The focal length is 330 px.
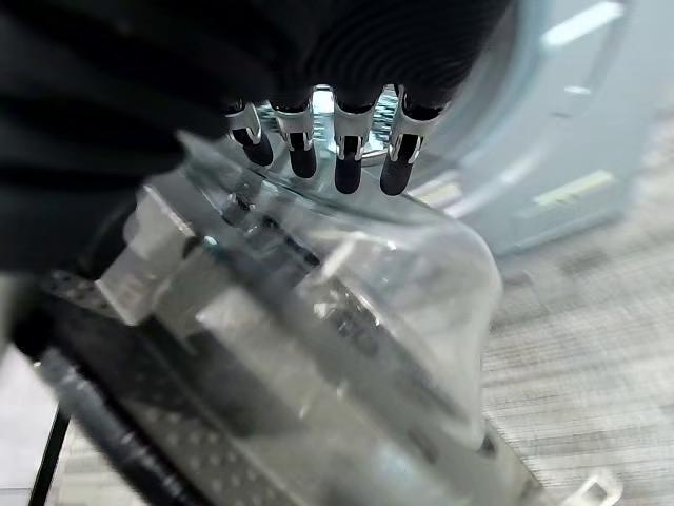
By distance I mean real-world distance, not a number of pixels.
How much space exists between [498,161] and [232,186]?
283mm

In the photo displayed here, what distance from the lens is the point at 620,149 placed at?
36.7 cm

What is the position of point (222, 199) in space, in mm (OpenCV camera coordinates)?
(-56, -39, 191)

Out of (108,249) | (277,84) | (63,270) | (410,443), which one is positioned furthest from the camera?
(410,443)

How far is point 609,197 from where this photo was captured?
45.9cm

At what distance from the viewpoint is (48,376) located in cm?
8.2

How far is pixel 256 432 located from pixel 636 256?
57.5 cm

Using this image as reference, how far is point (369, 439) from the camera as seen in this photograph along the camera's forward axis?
149mm

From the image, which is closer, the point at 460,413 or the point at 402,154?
the point at 402,154

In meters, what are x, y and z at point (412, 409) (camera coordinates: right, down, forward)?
(0.049, 0.076, 0.176)

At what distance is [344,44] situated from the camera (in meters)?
0.058

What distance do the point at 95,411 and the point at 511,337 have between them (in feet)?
1.811

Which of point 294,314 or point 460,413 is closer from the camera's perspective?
point 294,314

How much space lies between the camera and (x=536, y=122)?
1.011 feet

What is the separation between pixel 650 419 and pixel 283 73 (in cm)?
57.9

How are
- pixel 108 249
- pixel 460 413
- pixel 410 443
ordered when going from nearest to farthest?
pixel 108 249 < pixel 410 443 < pixel 460 413

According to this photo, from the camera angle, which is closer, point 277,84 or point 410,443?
point 277,84

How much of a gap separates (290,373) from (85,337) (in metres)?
0.078

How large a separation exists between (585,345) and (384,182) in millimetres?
479

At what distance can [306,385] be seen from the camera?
0.145m

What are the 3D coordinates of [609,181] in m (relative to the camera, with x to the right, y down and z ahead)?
(0.369, -0.109, 0.421)

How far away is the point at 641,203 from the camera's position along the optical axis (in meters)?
0.471

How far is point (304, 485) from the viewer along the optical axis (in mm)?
119
